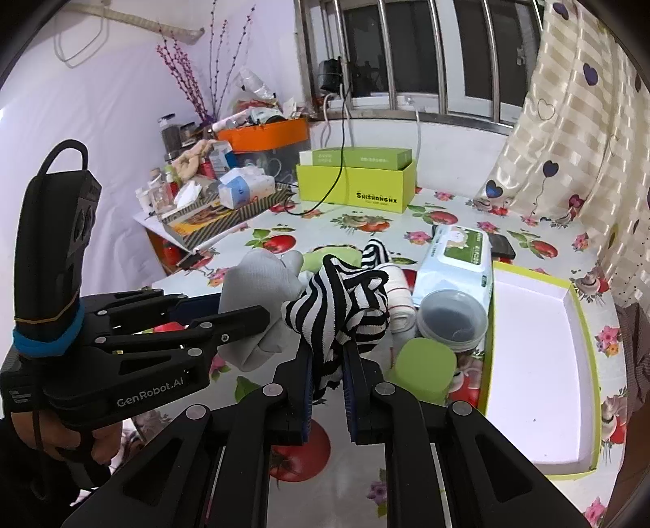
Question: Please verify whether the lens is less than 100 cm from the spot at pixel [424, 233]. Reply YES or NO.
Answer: YES

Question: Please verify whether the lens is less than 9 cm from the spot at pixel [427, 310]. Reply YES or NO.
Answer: NO

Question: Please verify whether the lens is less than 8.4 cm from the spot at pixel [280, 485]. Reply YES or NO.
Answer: NO

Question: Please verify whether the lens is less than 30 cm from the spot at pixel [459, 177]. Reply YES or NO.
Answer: NO

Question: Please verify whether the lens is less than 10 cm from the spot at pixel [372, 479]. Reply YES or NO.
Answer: NO

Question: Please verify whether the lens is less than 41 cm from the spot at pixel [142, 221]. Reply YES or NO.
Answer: NO

